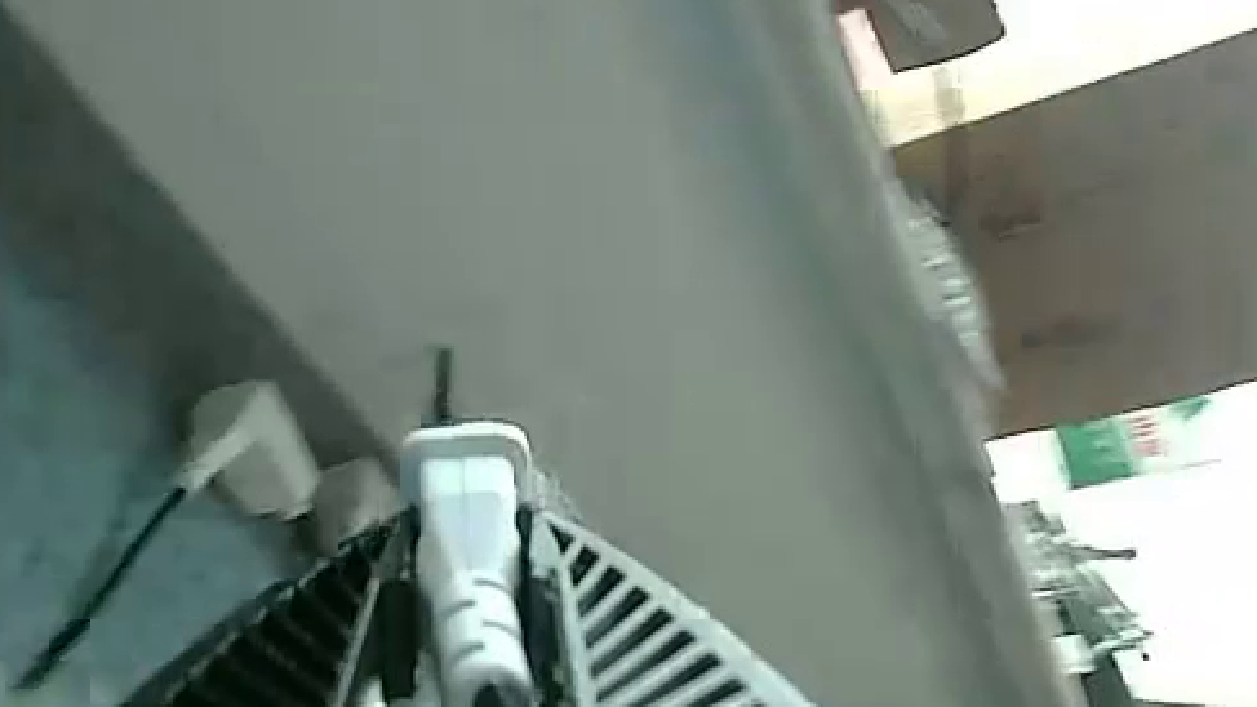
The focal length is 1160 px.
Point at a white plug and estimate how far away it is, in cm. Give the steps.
Pixel: (249, 447)
Edges: (191, 432), (314, 460)
Span in the image = sqrt((314 - 191)^2 + (460 - 432)^2) = 126 px
Actual span: about 5.0 cm
Distance = focal length * actual span / span in the image = 1160 * 5.0 / 126 = 46.0 cm
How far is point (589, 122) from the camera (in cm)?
44.1
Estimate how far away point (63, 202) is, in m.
0.427
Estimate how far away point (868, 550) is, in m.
0.612
